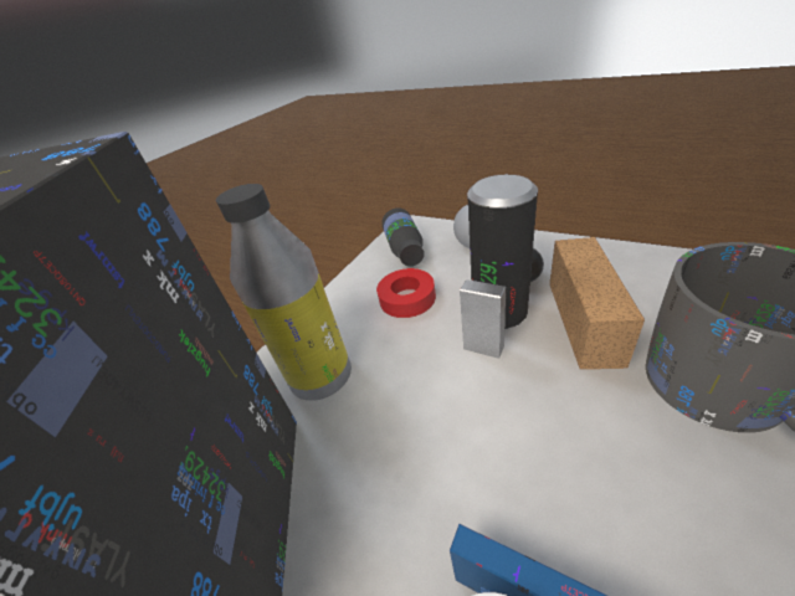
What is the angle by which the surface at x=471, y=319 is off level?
90 degrees
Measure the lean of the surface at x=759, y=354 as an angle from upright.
1 degree
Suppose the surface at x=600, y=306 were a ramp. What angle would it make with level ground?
0 degrees
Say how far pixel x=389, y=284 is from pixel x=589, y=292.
19.7 centimetres
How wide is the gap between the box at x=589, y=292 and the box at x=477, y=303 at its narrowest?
5.7 centimetres
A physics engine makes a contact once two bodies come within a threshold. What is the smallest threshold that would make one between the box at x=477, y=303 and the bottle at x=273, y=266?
10.6 centimetres
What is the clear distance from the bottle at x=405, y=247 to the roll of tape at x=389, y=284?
1.9 centimetres
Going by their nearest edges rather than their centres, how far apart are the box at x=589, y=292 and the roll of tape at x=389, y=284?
12.0 centimetres
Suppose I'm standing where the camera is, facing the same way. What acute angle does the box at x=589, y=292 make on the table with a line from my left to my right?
85 degrees
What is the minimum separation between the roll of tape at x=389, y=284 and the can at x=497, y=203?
4.3 centimetres
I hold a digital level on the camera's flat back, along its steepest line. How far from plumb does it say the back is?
39 degrees
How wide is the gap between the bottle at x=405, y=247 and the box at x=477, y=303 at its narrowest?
13.2 centimetres
